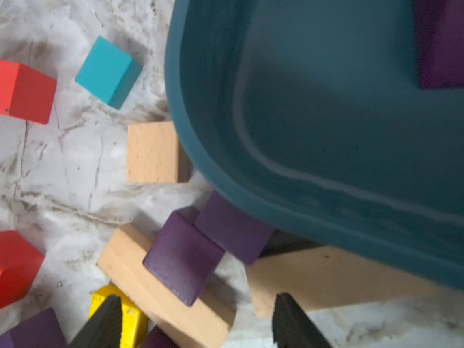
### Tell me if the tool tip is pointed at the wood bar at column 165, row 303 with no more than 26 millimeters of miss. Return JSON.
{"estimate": false}

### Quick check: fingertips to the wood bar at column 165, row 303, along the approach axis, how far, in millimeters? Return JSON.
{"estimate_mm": 28}

